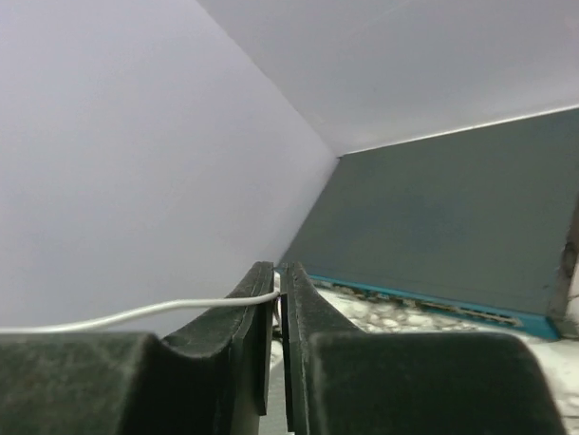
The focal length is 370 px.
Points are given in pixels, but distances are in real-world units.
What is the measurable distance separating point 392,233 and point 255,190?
1.142ft

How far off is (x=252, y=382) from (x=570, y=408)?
1.183 ft

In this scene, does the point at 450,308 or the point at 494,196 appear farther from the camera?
the point at 494,196

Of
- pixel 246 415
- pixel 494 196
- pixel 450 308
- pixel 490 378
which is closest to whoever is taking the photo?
pixel 490 378

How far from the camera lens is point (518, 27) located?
0.482 meters

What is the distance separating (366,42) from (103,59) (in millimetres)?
444

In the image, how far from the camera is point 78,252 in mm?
602

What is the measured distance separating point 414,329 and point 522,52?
40.2 centimetres

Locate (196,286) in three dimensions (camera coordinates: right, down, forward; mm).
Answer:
(-180, 132, 715)

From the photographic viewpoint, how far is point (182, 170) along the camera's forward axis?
0.706 m

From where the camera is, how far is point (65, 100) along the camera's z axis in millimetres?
596

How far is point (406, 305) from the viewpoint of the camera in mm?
492

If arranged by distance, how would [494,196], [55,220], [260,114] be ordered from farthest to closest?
[260,114], [55,220], [494,196]

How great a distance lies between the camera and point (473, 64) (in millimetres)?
555

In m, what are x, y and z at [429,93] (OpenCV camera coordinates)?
(0.242, -0.214, 0.641)

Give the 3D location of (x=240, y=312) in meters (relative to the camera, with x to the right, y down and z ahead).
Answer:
(-0.012, 0.024, 0.092)

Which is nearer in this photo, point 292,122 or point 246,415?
point 246,415

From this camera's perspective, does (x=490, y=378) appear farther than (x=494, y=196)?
No

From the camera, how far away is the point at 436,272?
445 mm

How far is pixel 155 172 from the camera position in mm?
676

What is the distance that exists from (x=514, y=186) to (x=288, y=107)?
534mm

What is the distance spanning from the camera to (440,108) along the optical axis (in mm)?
653

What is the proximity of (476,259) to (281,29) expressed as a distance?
535 mm
